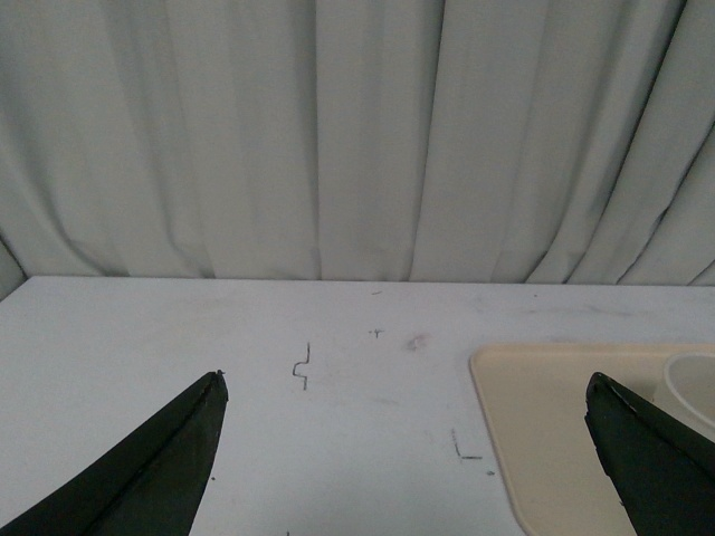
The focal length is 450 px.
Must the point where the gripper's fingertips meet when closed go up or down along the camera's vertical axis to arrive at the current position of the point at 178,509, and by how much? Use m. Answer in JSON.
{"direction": "down", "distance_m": 0.021}

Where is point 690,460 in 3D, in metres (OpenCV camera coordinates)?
(0.055, 0.030, 0.072)

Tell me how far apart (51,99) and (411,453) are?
49.8 centimetres

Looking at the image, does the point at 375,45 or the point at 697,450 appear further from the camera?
the point at 375,45

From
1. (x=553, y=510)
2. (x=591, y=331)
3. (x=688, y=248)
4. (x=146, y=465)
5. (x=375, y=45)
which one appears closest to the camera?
(x=146, y=465)

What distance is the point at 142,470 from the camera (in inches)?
2.70

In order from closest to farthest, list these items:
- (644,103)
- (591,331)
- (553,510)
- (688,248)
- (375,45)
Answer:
(553,510)
(375,45)
(644,103)
(591,331)
(688,248)

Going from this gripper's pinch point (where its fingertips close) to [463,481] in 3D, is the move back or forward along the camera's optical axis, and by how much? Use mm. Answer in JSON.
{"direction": "forward", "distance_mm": 251}

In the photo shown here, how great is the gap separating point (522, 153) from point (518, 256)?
146 mm

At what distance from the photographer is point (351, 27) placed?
40.8cm

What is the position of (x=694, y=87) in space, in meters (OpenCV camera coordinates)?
(0.335, -0.186, 0.439)

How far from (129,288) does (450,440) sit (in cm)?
45.3

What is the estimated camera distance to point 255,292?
0.587 m

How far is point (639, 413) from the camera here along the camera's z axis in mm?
83

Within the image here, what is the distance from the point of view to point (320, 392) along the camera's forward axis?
0.435m

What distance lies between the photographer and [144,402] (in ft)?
1.375

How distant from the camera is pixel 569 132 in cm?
48.1

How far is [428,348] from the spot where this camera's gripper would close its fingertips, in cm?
40.3

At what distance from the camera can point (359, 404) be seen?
42.2 centimetres

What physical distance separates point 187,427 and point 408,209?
0.469m

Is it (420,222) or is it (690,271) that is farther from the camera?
(690,271)

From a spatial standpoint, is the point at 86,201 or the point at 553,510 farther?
the point at 86,201

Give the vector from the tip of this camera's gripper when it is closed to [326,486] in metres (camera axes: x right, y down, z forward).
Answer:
(-0.033, 0.145, 0.246)

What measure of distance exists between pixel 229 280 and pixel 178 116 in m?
0.227

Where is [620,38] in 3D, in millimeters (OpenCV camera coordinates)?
(252, -226, 422)

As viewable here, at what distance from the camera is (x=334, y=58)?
424 mm

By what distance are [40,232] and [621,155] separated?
708 millimetres
